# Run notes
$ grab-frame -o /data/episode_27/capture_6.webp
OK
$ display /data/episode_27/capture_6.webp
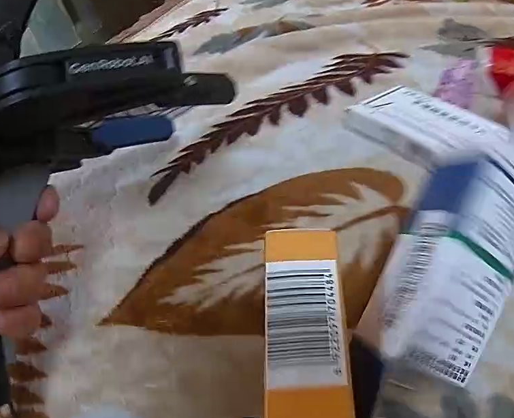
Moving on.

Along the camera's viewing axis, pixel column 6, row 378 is 5.8 inches out.
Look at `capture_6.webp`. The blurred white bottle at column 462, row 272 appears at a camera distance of 5.0 inches.
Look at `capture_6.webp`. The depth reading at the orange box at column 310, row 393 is 4.1 inches.
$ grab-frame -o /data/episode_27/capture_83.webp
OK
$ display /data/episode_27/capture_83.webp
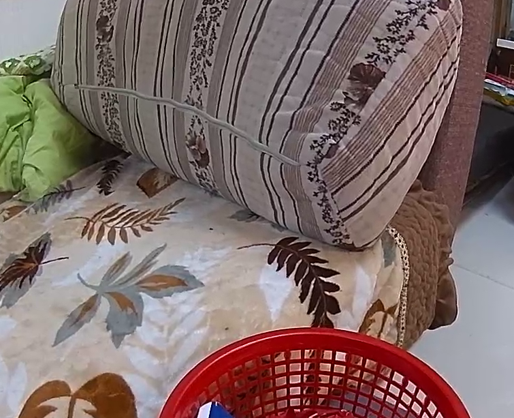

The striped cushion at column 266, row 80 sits 17.7 inches from the camera.
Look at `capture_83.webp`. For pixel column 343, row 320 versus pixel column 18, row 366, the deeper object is pixel column 343, row 320.
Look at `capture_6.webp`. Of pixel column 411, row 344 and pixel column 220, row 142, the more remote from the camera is pixel column 220, row 142.
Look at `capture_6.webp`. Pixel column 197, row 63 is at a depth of 16.5 inches.
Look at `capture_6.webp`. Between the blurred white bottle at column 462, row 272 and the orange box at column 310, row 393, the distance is 2.6 inches.
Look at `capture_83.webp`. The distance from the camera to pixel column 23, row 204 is 27.9 inches.
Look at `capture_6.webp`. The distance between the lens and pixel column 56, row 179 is 13.2 inches.
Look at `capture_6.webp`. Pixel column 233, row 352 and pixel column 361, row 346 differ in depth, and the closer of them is pixel column 361, row 346.
